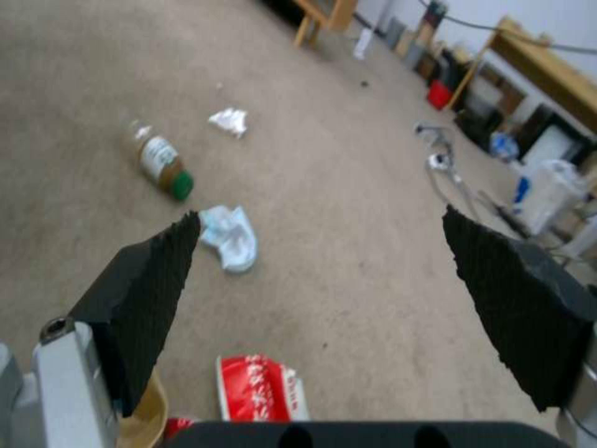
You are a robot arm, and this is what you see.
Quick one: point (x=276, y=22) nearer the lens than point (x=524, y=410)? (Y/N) N.
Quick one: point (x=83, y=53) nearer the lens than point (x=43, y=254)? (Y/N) N.
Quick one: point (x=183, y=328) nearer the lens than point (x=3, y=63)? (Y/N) Y.
